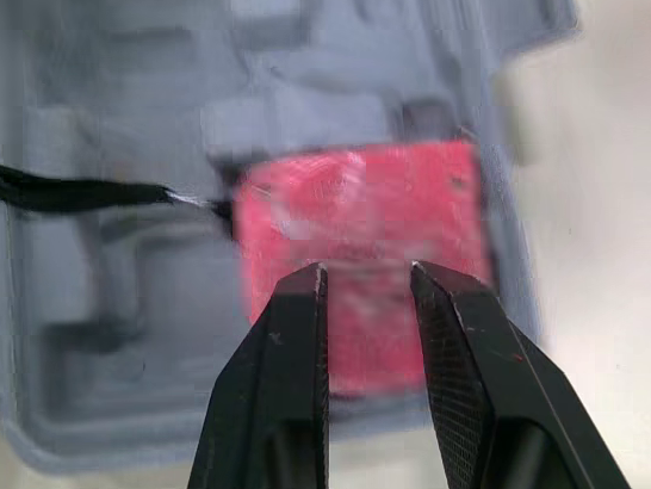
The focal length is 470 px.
- pixel <69, 200> observed depth: 10.8 centimetres
- pixel <264, 138> distance to camera: 11.9 centimetres
- distance from pixel <137, 398> to pixel <53, 245>: 4.2 centimetres
- depth at pixel <137, 398>: 11.2 centimetres
